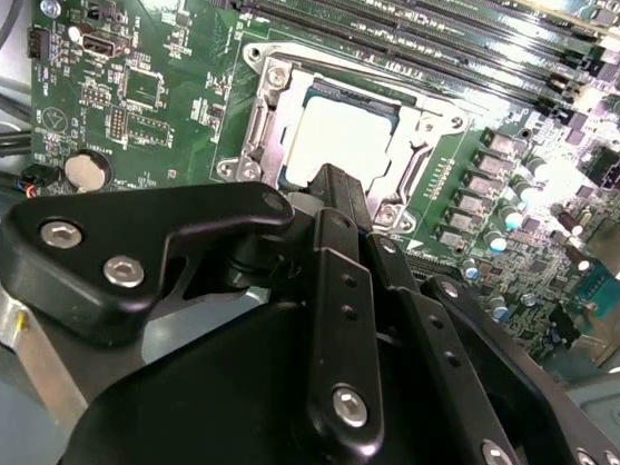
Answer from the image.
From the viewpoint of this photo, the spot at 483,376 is 101 mm away.
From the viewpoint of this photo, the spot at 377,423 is 63 mm away.
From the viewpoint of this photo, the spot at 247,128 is 199 mm away.
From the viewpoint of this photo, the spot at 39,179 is 209 mm away.
